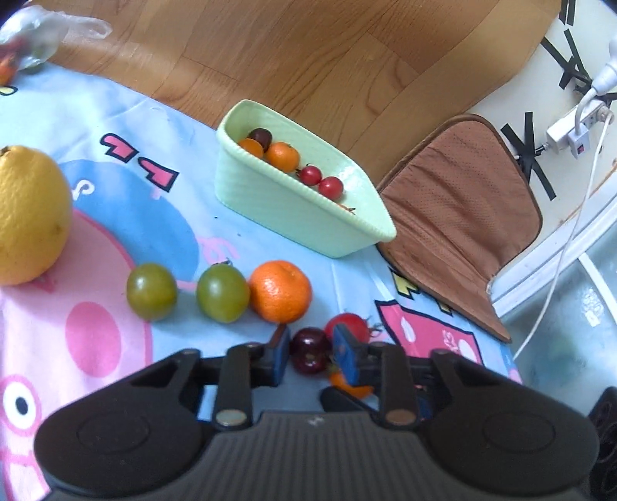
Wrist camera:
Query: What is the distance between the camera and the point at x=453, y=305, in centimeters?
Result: The point at x=453, y=305 is at a depth of 34.4 cm.
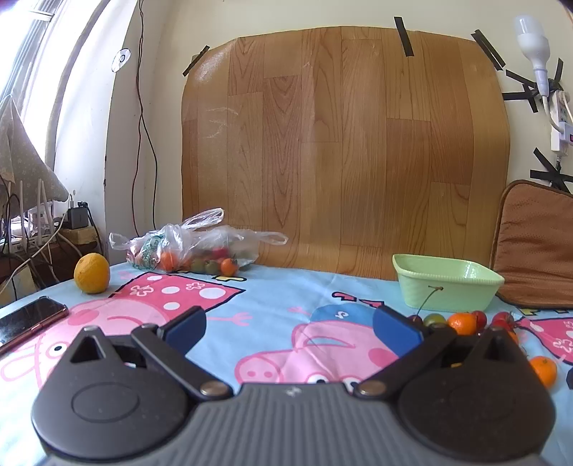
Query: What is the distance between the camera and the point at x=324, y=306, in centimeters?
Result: The point at x=324, y=306 is at a depth of 34.6 cm.
